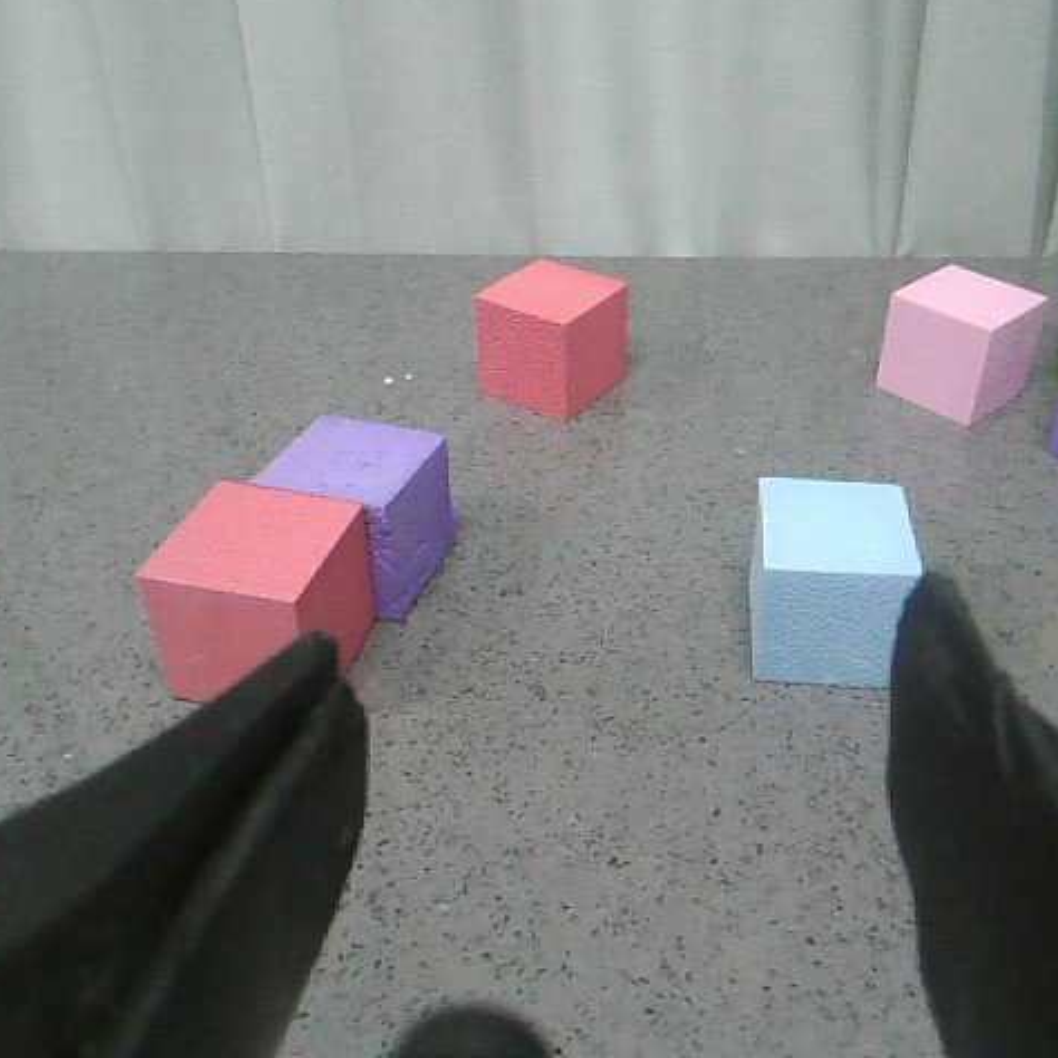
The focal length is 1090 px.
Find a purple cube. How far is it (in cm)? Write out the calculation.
Pixel: (389, 467)
Edge pixels: (313, 424), (441, 558)
Size in the image = sqrt((441 - 313)^2 + (558 - 424)^2) = 185 px
Physical size: about 8.1 cm
Distance = focal length * physical size / size in the image = 1090 * 8.1 / 185 = 47.7 cm
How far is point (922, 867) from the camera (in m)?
0.106
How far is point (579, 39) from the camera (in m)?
0.715
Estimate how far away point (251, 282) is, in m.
0.742
